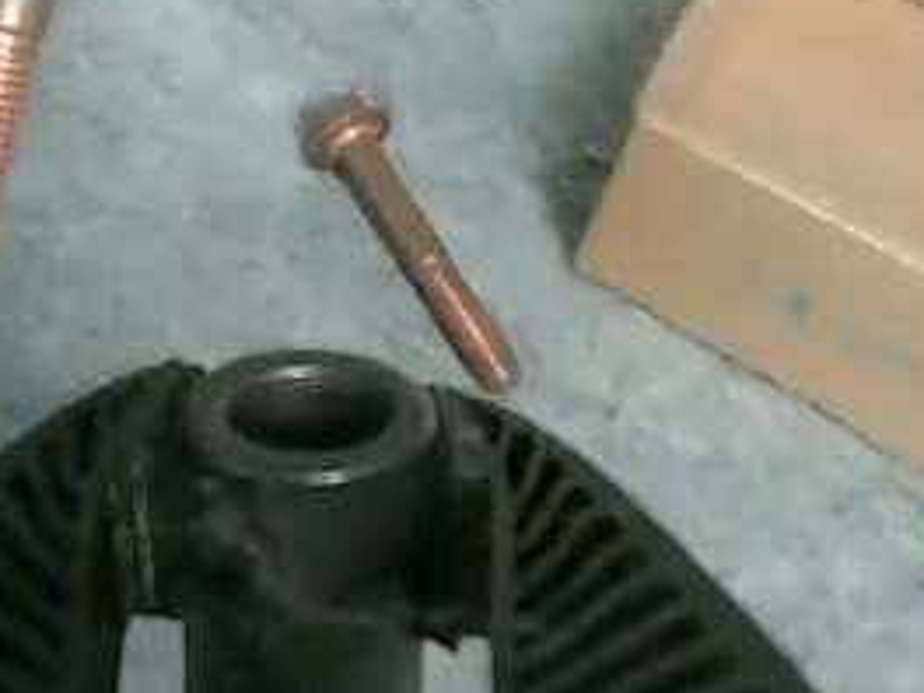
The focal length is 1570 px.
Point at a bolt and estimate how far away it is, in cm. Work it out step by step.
Position in the image: (344, 134)
Endpoints: (323, 105), (517, 362)
Size in the image = √((517 - 323)² + (362 - 105)²) = 322 px
Actual size ≈ 7.1 cm
Depth = focal length × actual size / size in the image = 1570 × 7.1 / 322 = 34.6 cm
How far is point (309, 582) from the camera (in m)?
0.104
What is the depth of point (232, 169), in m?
0.351
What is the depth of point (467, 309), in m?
0.328
